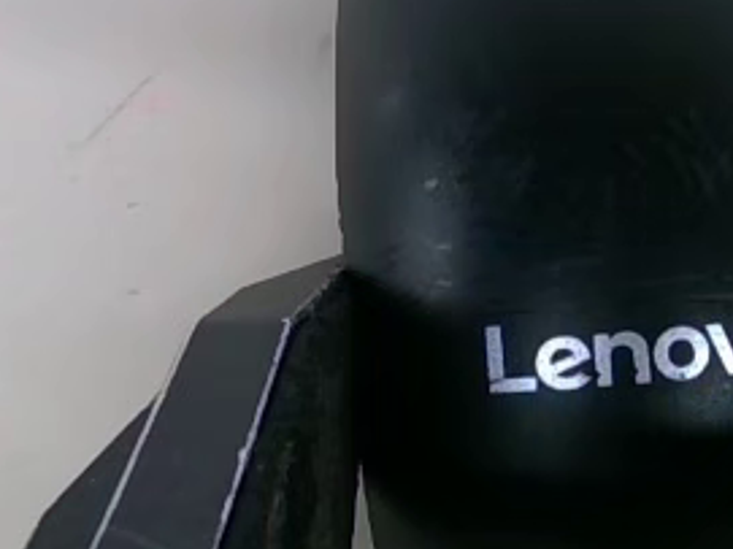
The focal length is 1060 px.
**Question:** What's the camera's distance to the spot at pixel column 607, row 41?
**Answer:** roughly 87 millimeters

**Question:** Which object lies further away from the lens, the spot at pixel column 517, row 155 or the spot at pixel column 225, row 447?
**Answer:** the spot at pixel column 517, row 155

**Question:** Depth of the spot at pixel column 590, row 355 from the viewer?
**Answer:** roughly 81 millimeters

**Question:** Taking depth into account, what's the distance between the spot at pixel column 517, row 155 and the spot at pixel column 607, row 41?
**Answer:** roughly 12 millimeters

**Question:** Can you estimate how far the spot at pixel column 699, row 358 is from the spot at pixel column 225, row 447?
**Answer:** roughly 37 millimeters

